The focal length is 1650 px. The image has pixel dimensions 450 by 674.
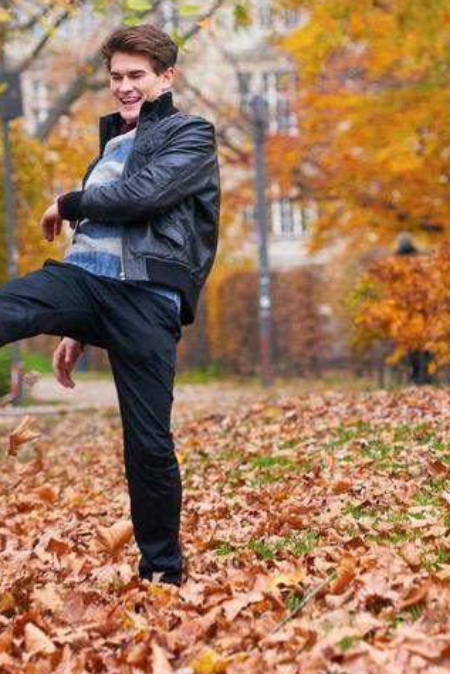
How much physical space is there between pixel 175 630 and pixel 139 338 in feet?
3.35

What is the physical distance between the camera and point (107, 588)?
622 centimetres

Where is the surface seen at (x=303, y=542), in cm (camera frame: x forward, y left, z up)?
(681, -32, -84)

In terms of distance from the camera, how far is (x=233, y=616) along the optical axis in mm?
5410

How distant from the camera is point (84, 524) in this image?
27.8 ft

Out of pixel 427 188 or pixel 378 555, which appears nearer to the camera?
pixel 378 555

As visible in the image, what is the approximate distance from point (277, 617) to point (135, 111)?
184 centimetres

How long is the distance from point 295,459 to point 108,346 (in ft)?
14.5

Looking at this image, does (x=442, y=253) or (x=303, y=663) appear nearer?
(x=303, y=663)

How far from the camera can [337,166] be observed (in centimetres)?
2621

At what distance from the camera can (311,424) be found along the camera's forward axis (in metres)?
12.2

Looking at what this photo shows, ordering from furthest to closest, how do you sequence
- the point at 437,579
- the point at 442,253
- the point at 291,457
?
the point at 442,253
the point at 291,457
the point at 437,579

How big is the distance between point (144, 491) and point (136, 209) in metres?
1.05

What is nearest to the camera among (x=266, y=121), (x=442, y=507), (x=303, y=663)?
(x=303, y=663)

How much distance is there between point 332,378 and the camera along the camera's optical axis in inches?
1242

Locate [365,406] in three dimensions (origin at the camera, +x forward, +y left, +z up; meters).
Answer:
(13.29, -1.12, -0.55)

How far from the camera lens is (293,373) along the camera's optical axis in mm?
33018

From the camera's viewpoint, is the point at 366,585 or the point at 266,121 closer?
the point at 366,585

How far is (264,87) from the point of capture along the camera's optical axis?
174ft

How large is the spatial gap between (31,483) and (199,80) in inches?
1595

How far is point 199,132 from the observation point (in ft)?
18.9

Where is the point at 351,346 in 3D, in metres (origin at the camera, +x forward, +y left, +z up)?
(25.54, -1.94, -0.15)

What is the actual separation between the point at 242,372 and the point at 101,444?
772 inches
